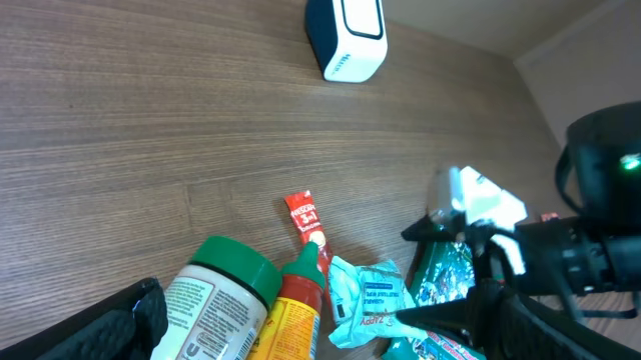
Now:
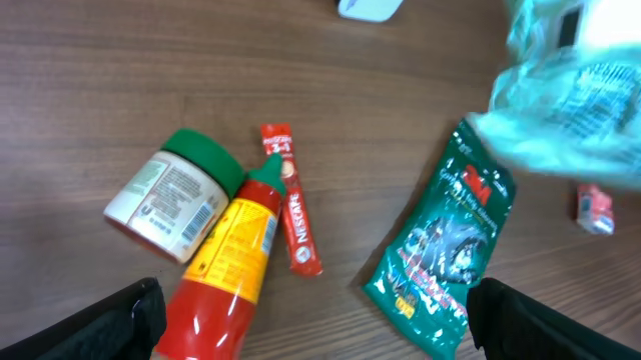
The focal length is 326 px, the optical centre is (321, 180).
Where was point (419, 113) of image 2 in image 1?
[407, 167]
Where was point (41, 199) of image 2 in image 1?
hidden
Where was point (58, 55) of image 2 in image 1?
[39, 157]
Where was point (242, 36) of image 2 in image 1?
[238, 110]
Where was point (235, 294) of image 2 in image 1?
out of view
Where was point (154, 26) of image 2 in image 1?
[146, 109]
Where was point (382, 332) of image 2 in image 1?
out of view
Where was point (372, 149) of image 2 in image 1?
[375, 211]
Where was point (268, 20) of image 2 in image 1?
[260, 90]
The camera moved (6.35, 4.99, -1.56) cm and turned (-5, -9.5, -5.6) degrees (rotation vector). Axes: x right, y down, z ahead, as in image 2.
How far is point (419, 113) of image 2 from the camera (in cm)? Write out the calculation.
In image 1: (407, 167)
Lens distortion: small
Corrected for the turn = (407, 167) rotated by (5, 9.5, 5.6) degrees = (471, 148)
Shift in x = 471 - 419 = 52 px
Pixels from centre = 471 - 321 = 150 px
Depth = (focal length × move right - pixels from centre × move ahead) / shift = (326 × 6.35 - 150 × (-1.56)) / 52 = (2070.1 - (-234)) / 52 = 2304.1 / 52 = 44.3 cm
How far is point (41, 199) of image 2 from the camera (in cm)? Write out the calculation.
In image 1: hidden, so can't triangulate
Estimated depth ≈ 23.7 cm
